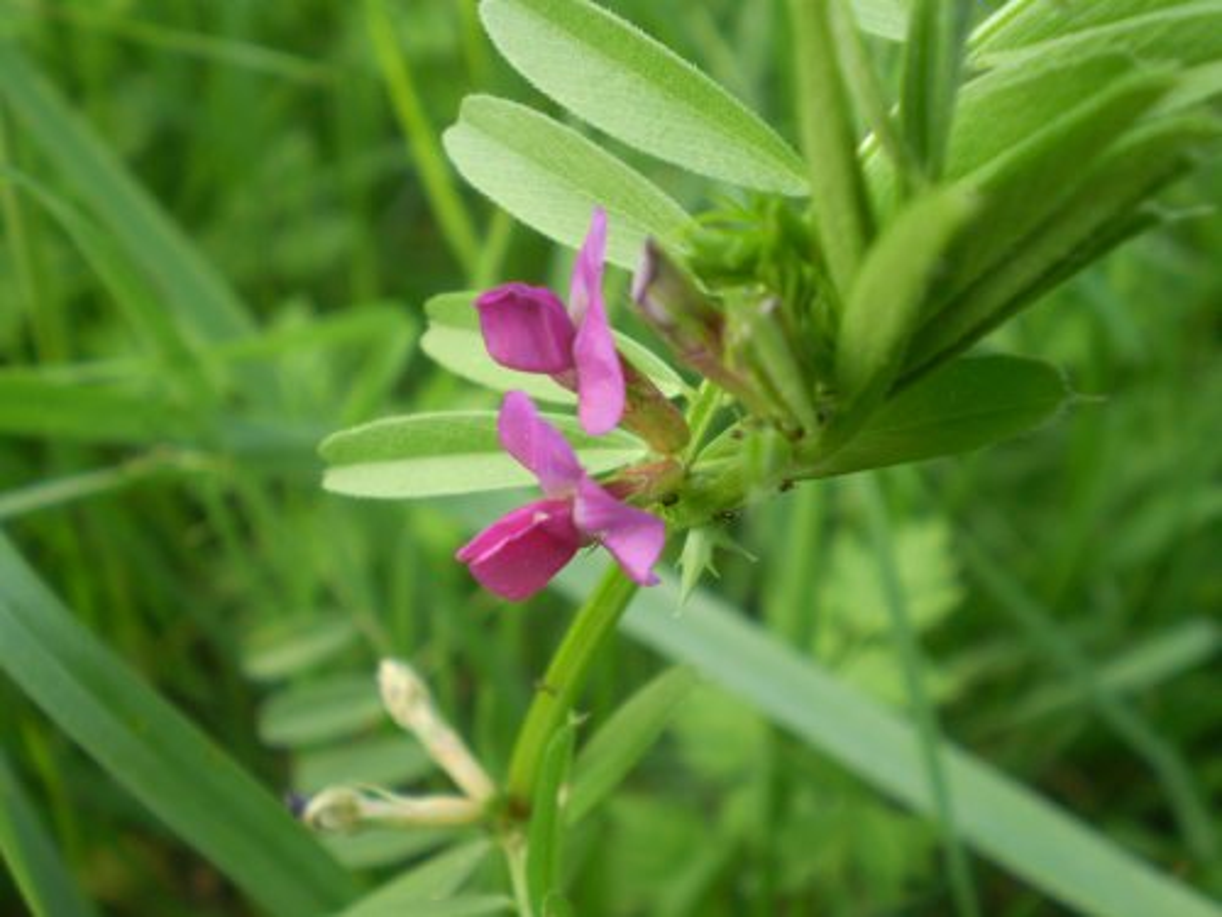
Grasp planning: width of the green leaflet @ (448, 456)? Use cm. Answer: Looks like 0.6 centimetres.
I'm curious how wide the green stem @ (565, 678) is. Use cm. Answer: Something like 0.3 centimetres.
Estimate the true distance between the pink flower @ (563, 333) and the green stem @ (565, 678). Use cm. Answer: My estimate is 3.8 centimetres.
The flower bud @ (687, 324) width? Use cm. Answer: 0.4 centimetres
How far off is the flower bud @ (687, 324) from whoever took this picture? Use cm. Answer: The camera is 14.7 centimetres from the flower bud @ (687, 324).
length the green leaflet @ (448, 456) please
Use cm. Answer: Maybe 2.4 centimetres.
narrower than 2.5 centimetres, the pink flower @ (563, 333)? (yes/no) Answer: Yes.
